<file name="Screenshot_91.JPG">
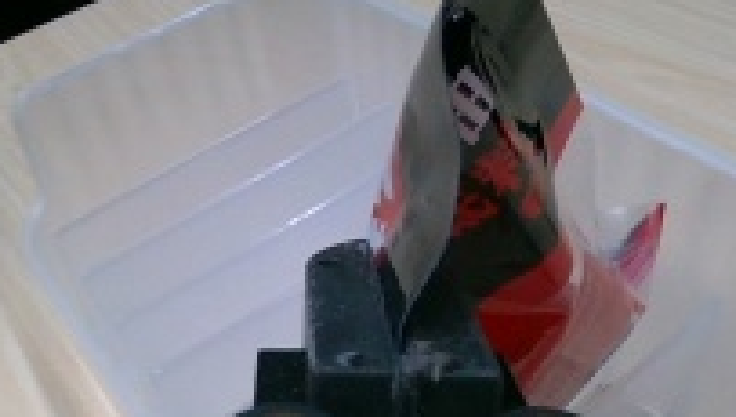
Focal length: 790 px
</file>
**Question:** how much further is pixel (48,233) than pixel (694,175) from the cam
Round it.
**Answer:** 3 inches

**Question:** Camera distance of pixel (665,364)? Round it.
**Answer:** 9 inches

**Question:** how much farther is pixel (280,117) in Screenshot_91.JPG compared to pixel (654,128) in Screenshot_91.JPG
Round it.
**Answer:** 3 inches

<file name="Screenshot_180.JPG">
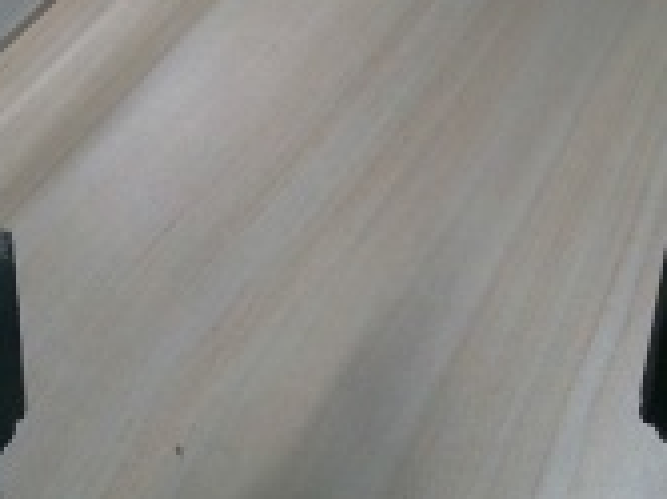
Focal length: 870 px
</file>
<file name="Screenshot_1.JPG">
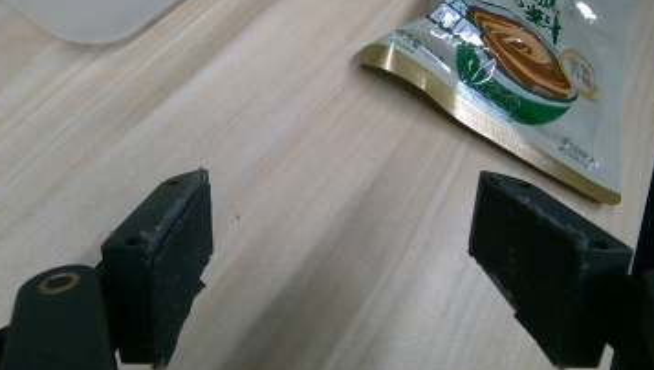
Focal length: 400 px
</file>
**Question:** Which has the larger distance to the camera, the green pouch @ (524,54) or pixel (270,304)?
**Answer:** the green pouch @ (524,54)

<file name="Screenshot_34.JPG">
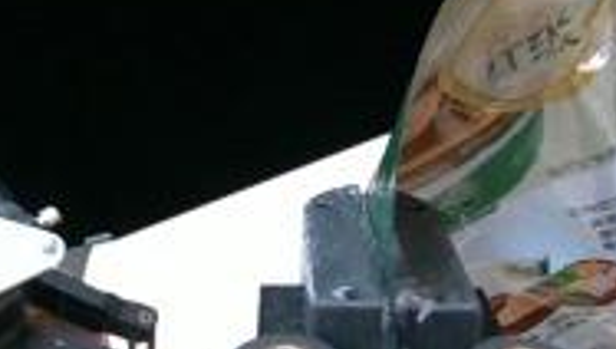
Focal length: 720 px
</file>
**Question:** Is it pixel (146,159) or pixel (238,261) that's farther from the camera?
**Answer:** pixel (146,159)

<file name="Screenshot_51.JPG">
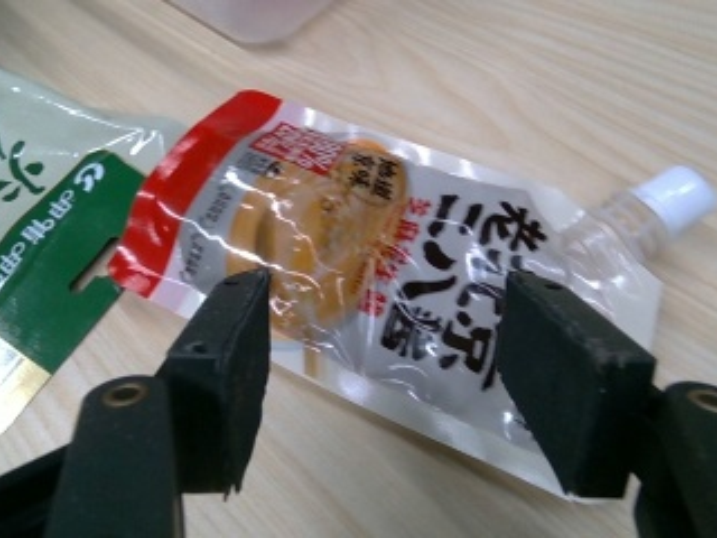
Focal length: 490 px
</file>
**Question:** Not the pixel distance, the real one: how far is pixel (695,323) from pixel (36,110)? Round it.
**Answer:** 10 inches

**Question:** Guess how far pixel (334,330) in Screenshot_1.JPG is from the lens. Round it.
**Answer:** 5 inches

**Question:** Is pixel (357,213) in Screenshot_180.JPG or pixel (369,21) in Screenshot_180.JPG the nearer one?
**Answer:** pixel (357,213) in Screenshot_180.JPG

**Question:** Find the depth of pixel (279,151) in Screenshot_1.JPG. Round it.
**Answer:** 6 inches

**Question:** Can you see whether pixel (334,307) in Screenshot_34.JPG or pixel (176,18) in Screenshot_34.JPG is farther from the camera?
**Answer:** pixel (176,18) in Screenshot_34.JPG

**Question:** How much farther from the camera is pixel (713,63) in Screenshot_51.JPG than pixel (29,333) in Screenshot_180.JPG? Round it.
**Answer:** 2 inches

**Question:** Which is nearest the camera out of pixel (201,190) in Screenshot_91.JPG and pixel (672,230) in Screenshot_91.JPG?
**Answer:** pixel (672,230) in Screenshot_91.JPG

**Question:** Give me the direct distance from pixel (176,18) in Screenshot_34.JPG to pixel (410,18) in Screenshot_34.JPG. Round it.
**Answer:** 14 inches

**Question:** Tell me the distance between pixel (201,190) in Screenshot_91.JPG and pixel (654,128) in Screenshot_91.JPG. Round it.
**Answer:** 6 inches

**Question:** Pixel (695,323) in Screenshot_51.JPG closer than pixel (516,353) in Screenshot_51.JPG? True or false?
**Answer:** false

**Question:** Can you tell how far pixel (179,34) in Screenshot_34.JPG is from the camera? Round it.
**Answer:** 41 inches

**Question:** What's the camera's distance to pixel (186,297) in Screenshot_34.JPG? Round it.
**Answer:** 17 inches

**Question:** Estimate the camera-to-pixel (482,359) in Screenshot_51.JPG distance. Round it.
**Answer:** 5 inches

